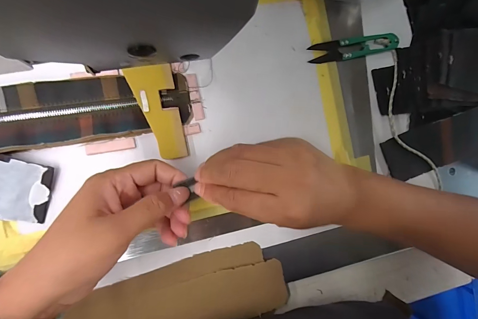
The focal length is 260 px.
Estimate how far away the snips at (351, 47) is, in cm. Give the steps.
Edge pixels: (308, 61), (398, 46)
Physical size ~ 10.1 cm
Apparent size = sqrt((398 - 308)**2 + (61 - 46)**2) = 91 px
Depth = focal length * physical size / apparent size = 260 * 10.1 / 91 = 28.9 cm
